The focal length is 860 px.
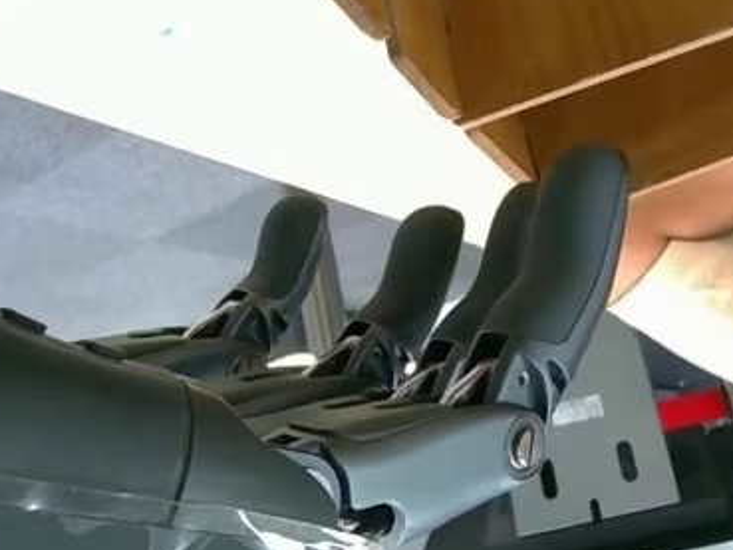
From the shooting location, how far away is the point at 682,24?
0.503 feet

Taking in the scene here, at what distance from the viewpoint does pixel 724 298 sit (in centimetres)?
49.5

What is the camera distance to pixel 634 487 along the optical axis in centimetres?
99.8

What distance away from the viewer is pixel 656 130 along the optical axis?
0.18 metres

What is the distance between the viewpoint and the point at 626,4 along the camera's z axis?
0.525ft

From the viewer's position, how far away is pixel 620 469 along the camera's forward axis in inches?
39.76

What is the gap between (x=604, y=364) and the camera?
1.06m

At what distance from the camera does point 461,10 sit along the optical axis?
183 millimetres

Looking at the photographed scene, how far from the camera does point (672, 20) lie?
0.506ft
